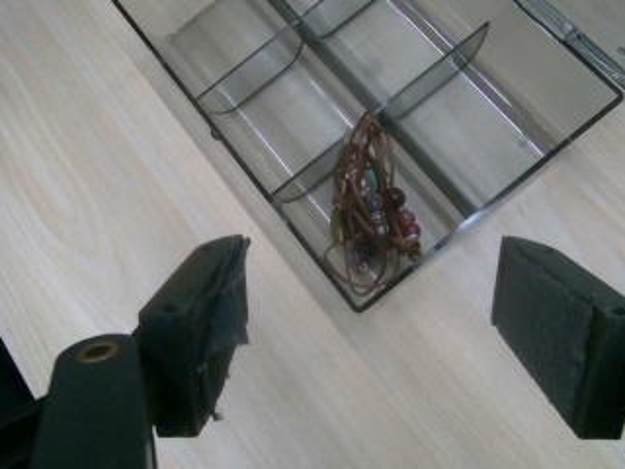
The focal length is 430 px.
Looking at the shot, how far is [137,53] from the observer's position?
23.7 cm

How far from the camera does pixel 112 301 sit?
0.700 feet

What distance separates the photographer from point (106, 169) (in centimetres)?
22.7

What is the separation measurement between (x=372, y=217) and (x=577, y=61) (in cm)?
13.0

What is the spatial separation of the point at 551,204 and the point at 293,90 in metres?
0.135

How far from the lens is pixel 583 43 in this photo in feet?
0.640

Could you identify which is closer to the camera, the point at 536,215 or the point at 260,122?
the point at 536,215

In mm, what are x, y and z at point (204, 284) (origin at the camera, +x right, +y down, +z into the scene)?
(-20, 9, 78)

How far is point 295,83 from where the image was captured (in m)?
0.216

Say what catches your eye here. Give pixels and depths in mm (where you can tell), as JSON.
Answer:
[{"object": "beaded cord", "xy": [368, 210]}, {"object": "organiser box", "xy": [465, 96], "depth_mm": 200}]

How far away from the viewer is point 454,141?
0.648 feet

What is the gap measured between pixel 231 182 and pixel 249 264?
4.2 cm

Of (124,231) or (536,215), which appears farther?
(124,231)

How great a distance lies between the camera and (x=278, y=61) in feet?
0.710

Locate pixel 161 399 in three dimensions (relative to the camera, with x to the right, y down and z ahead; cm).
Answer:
(-2.5, 2.7, 7.1)

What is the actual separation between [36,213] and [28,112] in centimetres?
6.0

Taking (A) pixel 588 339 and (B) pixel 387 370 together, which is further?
(B) pixel 387 370

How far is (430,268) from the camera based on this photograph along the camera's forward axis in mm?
190
